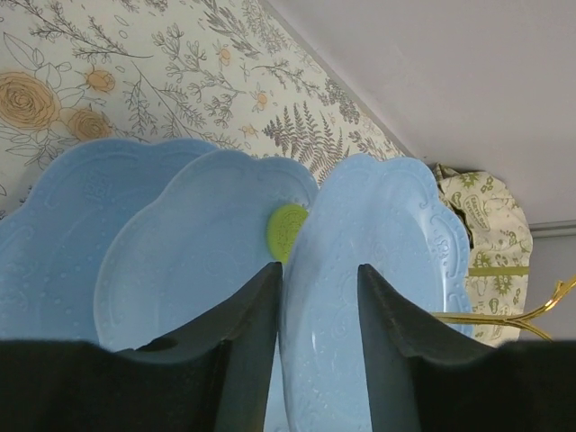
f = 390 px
* **gripper approach offset of the top plate at <393, 234>:** 3.8 cm
* **the top plate at <393, 234> L/R of the jaws:** right
